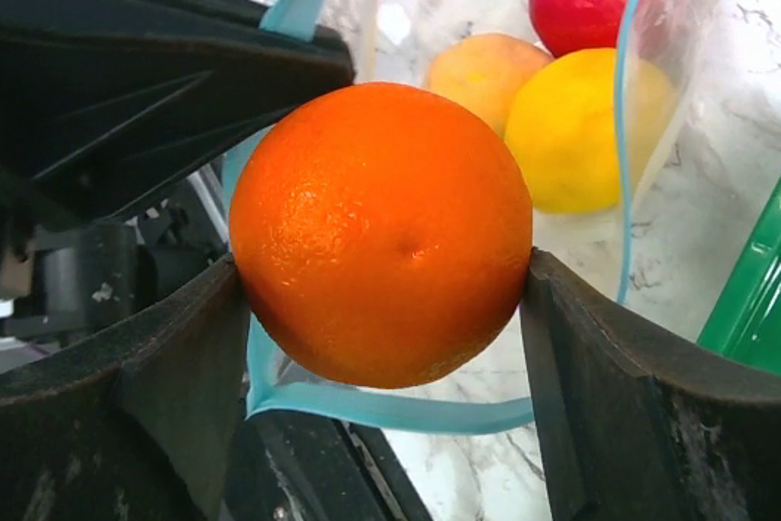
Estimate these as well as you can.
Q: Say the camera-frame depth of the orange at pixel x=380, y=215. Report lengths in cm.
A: Seen from the camera, the orange at pixel x=380, y=215 lies at a depth of 11.5 centimeters.
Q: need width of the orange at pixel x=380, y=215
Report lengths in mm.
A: For the orange at pixel x=380, y=215, the width is 65 millimeters.
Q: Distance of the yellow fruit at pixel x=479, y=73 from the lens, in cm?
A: The camera is separated from the yellow fruit at pixel x=479, y=73 by 28.8 centimeters.
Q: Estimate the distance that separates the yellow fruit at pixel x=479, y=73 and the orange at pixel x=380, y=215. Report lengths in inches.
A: The distance of the yellow fruit at pixel x=479, y=73 from the orange at pixel x=380, y=215 is about 7.4 inches.
